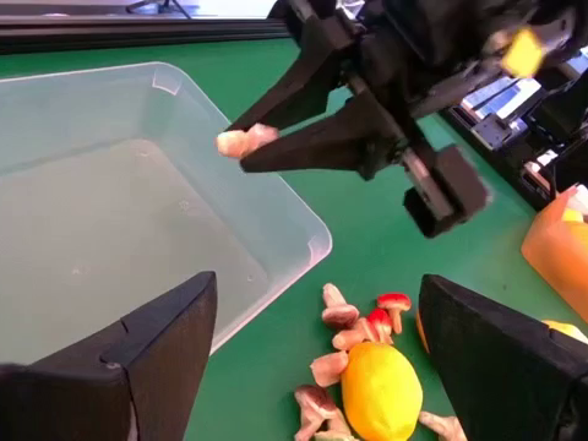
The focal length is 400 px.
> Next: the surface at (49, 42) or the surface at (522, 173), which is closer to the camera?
The surface at (49, 42).
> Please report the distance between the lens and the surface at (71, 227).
24.3 centimetres.
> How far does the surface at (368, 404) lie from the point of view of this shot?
24.5 centimetres.
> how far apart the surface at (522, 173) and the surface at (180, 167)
61.5 centimetres.
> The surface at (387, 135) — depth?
19.9 centimetres.
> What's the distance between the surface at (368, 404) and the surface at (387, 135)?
16.2 centimetres.
